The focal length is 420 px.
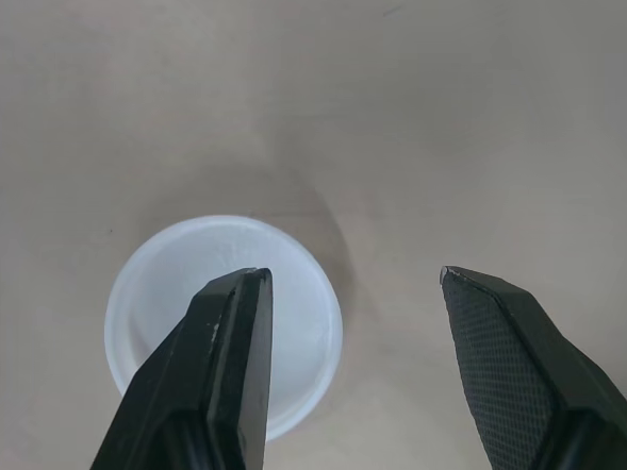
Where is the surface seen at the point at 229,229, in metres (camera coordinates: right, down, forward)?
(-0.027, -0.002, 0.134)

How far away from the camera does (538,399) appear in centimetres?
6.1

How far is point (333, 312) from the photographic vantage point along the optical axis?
13.3cm

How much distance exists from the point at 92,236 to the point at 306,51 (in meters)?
0.096

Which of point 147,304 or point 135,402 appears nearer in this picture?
point 135,402

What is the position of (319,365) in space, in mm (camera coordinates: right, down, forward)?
(2, 41, 130)

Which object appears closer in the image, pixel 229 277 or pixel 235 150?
pixel 229 277

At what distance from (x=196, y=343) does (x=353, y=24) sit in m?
0.124

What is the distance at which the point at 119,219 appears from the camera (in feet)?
0.458

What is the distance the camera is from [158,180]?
14.1 cm

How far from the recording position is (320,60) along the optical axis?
143 mm

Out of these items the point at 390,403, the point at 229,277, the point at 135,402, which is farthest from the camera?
the point at 390,403

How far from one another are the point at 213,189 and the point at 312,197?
0.110ft

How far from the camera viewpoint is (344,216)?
5.55 inches

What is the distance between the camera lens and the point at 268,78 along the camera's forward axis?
5.65 inches

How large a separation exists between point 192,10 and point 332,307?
4.46 inches

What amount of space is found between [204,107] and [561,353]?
0.415ft

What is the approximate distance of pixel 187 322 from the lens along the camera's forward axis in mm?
68

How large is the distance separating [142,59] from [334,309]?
10.9 cm

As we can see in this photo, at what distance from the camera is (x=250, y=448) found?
64 millimetres

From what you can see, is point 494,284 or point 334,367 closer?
point 494,284

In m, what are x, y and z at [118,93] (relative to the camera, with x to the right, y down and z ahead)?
(-0.067, -0.049, 0.144)

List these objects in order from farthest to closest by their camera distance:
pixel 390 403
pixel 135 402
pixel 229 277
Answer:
pixel 390 403 → pixel 229 277 → pixel 135 402
